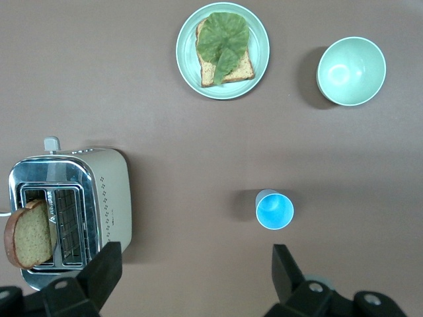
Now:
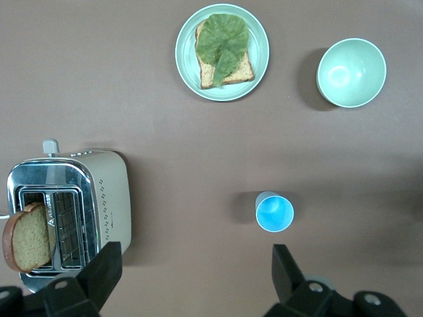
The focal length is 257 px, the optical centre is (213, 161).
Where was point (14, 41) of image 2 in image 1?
[15, 39]
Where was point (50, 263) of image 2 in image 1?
[51, 260]
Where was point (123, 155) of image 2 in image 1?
[124, 153]
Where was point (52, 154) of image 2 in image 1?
[53, 152]
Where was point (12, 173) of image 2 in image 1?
[13, 170]
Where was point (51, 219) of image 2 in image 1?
[53, 216]
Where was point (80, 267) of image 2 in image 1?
[81, 264]
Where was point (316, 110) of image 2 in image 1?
[317, 108]
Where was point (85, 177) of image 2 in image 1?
[86, 174]
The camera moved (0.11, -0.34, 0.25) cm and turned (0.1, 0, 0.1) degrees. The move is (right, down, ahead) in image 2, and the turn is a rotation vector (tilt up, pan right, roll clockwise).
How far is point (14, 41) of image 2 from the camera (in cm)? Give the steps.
Match in image 1: (15, 39)
Lens distortion: small
Corrected for the turn = (15, 39) rotated by (-0.1, 0, -0.1) degrees = (15, 40)
Parallax in x = 15 - 14 = 1 px, too small to triangulate
Depth by eye: about 57.5 cm
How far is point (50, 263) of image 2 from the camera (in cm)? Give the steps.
Match in image 1: (51, 260)
Lens distortion: small
Corrected for the turn = (51, 260) rotated by (-0.1, 0, -0.1) degrees = (51, 261)
Parallax in y = 261 - 263 = -2 px, too small to triangulate
Depth by eye: about 45.7 cm
